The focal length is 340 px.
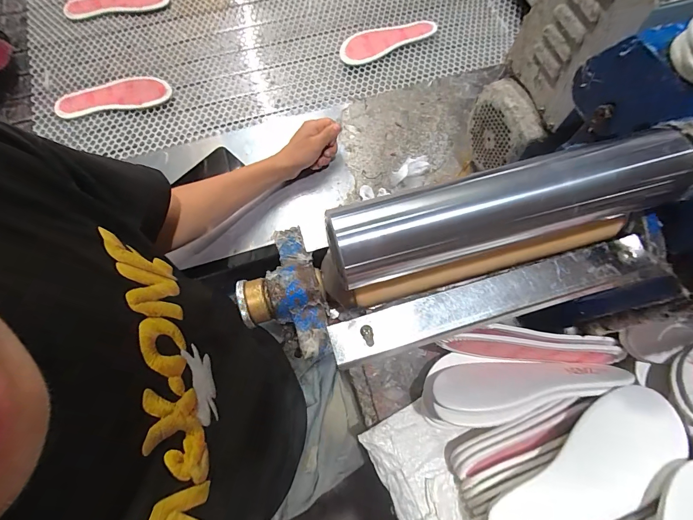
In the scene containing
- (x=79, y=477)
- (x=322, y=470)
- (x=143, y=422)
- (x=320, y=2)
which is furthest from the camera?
(x=320, y=2)

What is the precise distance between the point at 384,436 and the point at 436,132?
1.771ft

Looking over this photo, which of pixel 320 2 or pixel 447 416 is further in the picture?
pixel 320 2

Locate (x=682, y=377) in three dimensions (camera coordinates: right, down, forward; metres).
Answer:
(0.370, 0.129, 0.374)

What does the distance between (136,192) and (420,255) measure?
303 millimetres

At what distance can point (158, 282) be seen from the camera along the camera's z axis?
279mm

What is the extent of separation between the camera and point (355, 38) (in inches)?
30.44

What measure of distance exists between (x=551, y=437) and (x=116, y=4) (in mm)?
1169

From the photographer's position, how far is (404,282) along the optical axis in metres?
0.263

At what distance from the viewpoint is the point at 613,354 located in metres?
0.411

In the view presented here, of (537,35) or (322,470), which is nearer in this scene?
(537,35)

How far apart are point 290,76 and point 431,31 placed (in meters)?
0.339

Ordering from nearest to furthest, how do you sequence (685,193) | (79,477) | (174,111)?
(79,477)
(685,193)
(174,111)

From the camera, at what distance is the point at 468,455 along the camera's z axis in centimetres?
41.5

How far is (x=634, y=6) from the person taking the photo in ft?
1.031

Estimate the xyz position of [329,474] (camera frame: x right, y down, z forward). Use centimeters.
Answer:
(-2.8, 34.3, 54.3)

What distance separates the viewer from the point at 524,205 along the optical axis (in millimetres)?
226

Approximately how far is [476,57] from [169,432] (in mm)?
927

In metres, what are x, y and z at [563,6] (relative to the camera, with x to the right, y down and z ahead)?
(0.244, -0.285, 0.382)

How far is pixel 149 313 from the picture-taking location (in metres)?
0.250

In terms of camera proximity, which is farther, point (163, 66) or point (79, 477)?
point (163, 66)

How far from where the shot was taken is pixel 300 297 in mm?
263

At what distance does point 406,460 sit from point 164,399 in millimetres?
339
